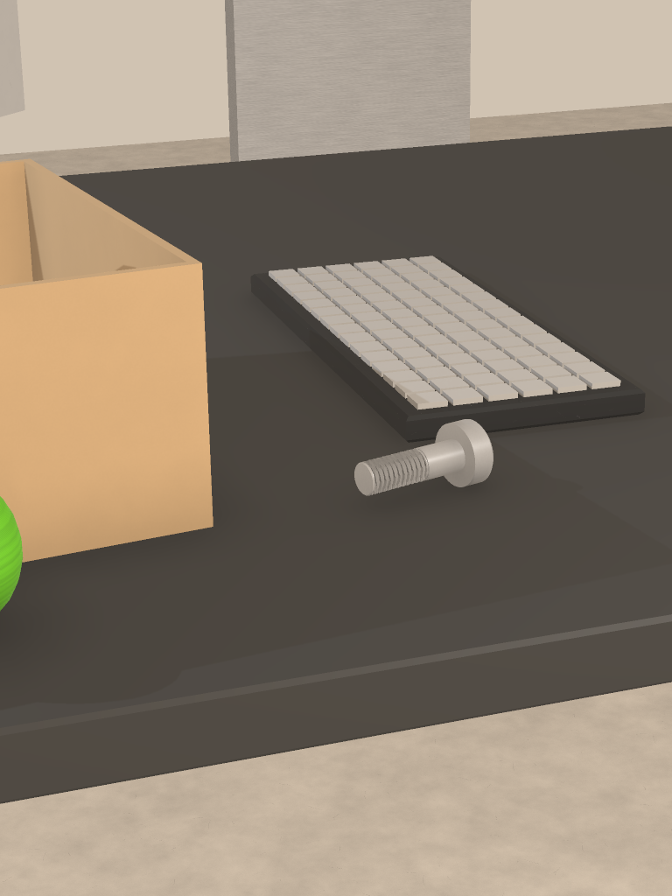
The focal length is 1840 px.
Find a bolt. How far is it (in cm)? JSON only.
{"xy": [445, 458], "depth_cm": 83.9}
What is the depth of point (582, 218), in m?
1.369
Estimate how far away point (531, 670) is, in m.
0.706
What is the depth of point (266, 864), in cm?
179.8
